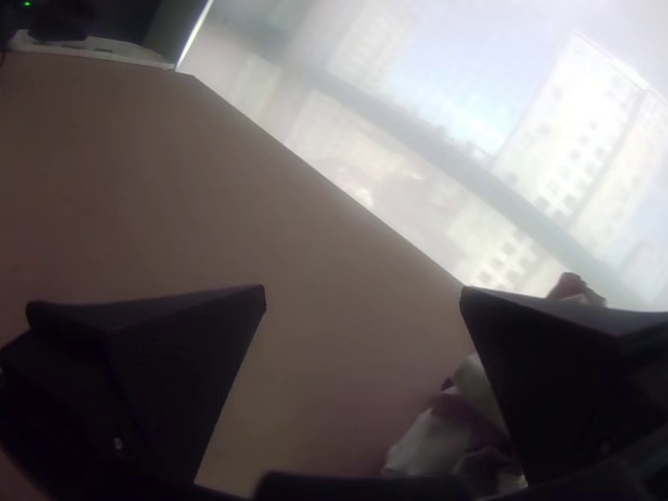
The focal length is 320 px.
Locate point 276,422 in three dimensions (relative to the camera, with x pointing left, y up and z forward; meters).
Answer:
(0.041, -0.118, 0.192)

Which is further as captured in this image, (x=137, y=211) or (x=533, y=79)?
(x=533, y=79)

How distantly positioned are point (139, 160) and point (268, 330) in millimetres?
277

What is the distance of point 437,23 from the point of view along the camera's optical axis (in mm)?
571

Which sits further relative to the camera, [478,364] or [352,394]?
[352,394]

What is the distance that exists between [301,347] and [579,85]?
70.5 centimetres

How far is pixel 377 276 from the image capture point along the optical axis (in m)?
0.420

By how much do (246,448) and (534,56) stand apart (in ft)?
2.573

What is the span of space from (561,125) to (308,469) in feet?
2.307

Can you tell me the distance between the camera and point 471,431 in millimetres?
147

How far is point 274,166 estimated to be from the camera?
0.550 meters

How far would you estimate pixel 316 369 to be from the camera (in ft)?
0.819

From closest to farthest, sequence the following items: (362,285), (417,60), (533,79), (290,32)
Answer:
(362,285) → (533,79) → (417,60) → (290,32)

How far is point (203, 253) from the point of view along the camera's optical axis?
0.947ft

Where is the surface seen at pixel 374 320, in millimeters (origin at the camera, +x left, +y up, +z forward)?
(-43, -77, 340)

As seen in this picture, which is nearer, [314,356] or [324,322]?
[314,356]

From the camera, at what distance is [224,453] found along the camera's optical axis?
0.157m

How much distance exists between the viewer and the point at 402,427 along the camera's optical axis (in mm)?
233

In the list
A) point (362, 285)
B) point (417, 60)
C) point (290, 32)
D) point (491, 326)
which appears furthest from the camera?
point (290, 32)

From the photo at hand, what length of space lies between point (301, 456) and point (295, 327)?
12.1 cm

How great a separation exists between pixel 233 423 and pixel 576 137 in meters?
0.722

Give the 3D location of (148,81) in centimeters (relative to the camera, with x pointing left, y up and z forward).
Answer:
(44.9, 37.5, 57.8)

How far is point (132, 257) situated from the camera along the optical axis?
0.234 meters
